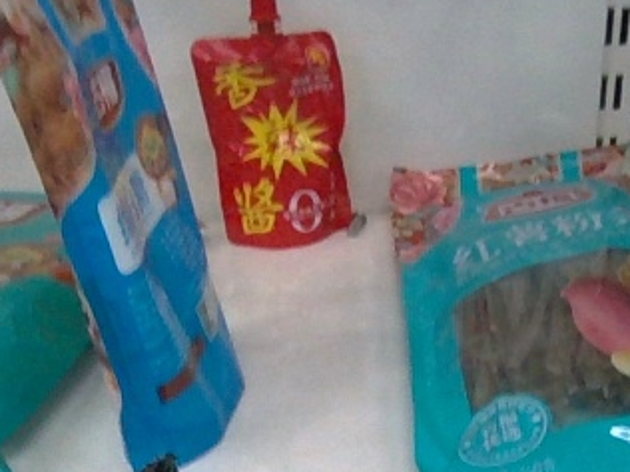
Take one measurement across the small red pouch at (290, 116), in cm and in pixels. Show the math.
Real span ≈ 9.5 cm
Endpoints: (210, 133), (343, 106)
Span in the image = √((343 − 210)² + (133 − 106)²) = 136 px
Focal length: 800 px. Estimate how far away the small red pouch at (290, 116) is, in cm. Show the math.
Depth = focal length × real span / span in the image = 800 × 9.5 / 136 = 55.9 cm
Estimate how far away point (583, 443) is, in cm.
33.2
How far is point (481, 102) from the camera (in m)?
0.610
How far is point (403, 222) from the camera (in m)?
0.592
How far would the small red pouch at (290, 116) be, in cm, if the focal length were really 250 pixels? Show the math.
Depth = focal length × real span / span in the image = 250 × 9.5 / 136 = 17.5 cm
